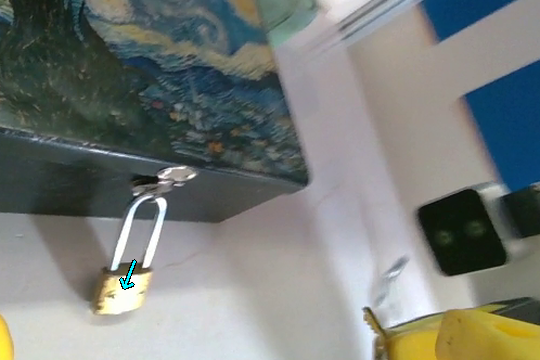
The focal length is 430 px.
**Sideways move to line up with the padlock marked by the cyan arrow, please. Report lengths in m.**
left 0.053 meters

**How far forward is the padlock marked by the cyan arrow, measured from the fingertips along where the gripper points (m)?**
0.116 meters

